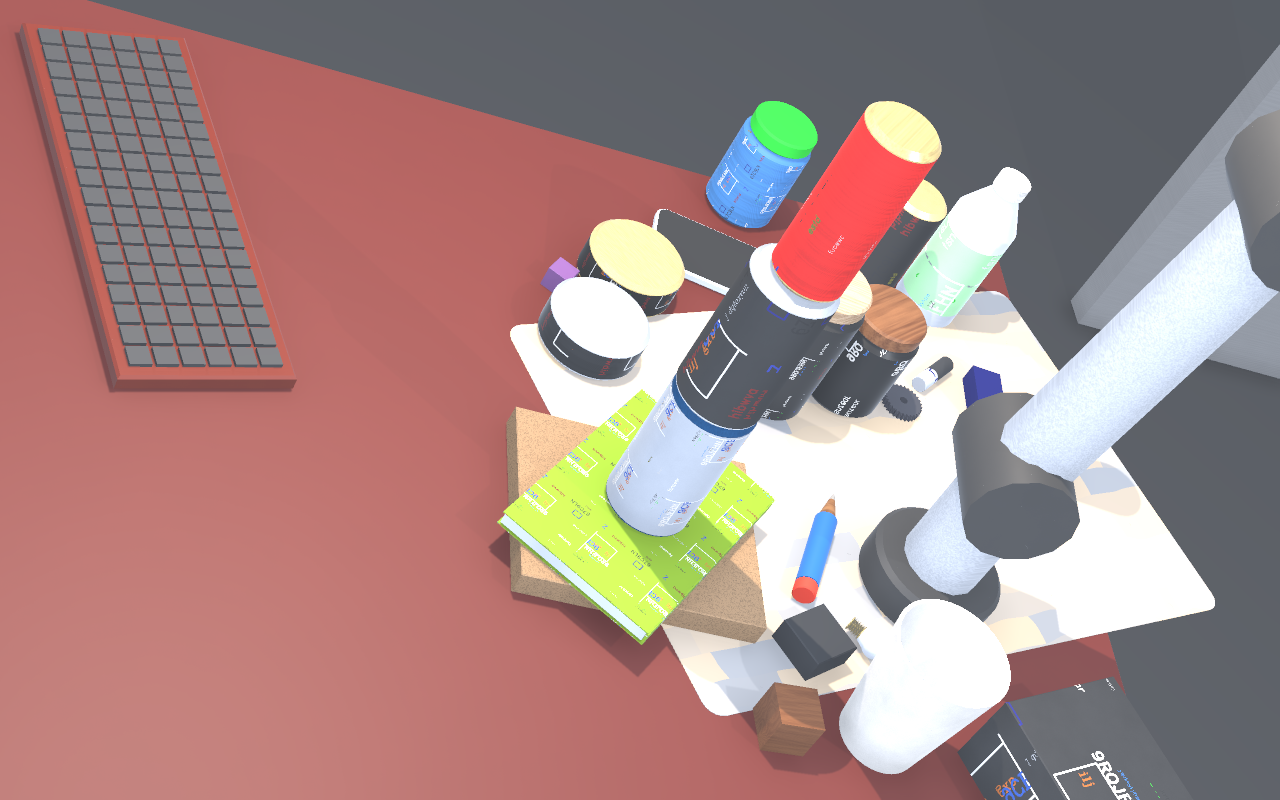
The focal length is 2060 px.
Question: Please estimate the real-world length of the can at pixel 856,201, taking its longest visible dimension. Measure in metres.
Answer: 0.14 m

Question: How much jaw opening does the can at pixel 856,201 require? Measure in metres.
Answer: 0.05 m

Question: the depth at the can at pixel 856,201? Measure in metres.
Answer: 1.26 m

